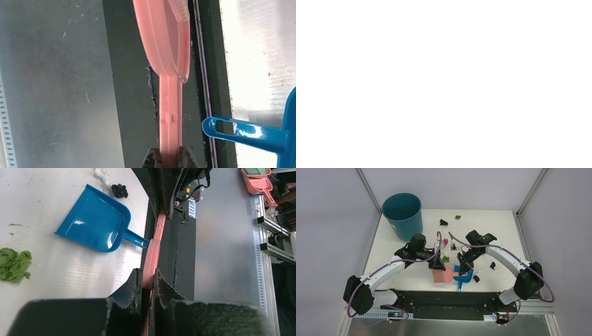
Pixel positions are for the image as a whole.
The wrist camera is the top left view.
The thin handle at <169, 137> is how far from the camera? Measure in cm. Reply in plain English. The depth of the thin handle at <169, 137> is 12 cm.
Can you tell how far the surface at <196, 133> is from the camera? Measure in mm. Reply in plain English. The distance between the lens and the surface at <196, 133> is 326 mm.
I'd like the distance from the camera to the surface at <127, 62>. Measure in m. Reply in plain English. In camera coordinates, the surface at <127, 62> has a depth of 0.39 m.
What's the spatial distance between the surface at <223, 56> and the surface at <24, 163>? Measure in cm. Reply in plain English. In the real scene, the surface at <223, 56> and the surface at <24, 163> are separated by 47 cm, point to point.
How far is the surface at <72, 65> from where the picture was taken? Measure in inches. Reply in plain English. The distance from the camera to the surface at <72, 65> is 18 in.
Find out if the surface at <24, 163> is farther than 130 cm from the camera no
